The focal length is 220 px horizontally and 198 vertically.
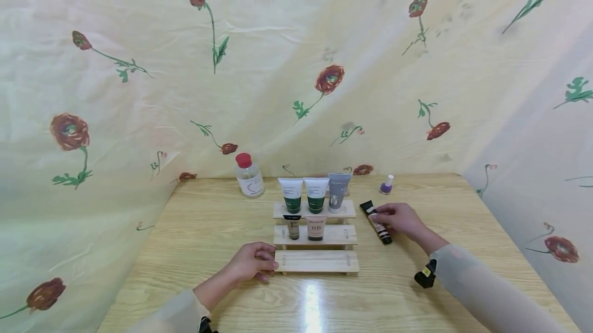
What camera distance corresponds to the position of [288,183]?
46.8cm

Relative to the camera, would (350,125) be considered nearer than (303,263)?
No

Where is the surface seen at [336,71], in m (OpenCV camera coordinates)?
(0.105, -0.235, 0.488)

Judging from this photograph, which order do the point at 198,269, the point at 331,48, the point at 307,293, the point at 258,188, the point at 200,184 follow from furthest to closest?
the point at 200,184 → the point at 258,188 → the point at 198,269 → the point at 307,293 → the point at 331,48

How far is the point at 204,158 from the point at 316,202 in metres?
0.426

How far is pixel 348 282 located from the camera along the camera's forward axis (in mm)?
510

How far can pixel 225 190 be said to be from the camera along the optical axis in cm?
77.7

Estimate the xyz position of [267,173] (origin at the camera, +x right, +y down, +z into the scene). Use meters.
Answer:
(-0.076, 0.027, 0.784)

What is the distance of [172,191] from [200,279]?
36.1 centimetres

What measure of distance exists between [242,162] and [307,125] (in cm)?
21.5

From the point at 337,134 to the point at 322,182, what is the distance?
0.234 metres

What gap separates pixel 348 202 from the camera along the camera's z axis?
0.559 meters

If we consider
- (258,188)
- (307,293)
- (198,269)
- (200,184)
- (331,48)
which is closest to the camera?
(331,48)

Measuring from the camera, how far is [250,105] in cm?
55.4

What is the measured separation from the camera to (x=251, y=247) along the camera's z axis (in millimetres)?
526

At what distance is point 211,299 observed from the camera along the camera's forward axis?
41.2 centimetres

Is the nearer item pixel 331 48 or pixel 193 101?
pixel 331 48

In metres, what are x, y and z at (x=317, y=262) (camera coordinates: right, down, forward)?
(0.067, 0.254, 0.522)

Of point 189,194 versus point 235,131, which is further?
point 189,194

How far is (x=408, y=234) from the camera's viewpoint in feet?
1.747

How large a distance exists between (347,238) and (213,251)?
364 mm

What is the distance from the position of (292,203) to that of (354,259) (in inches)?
8.24

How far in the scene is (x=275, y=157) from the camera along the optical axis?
71.8 cm
